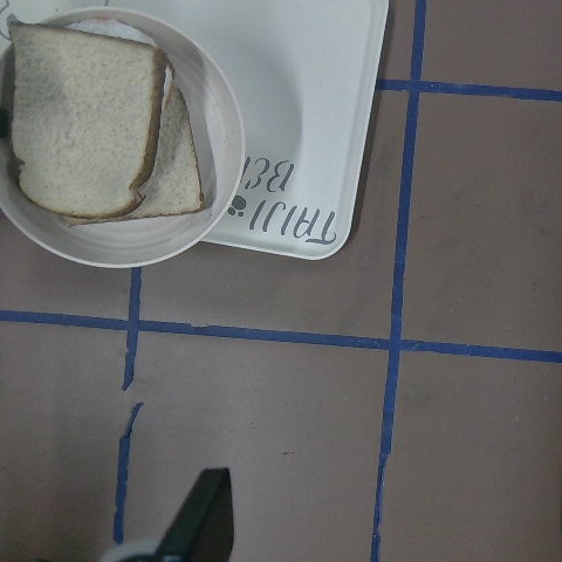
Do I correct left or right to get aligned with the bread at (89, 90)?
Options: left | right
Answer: left
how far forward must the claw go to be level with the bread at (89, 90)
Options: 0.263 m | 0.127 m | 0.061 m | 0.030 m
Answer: 0.263 m
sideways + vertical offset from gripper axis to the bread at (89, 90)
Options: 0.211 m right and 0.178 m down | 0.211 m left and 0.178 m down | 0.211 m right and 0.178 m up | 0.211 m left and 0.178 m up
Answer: 0.211 m left and 0.178 m up
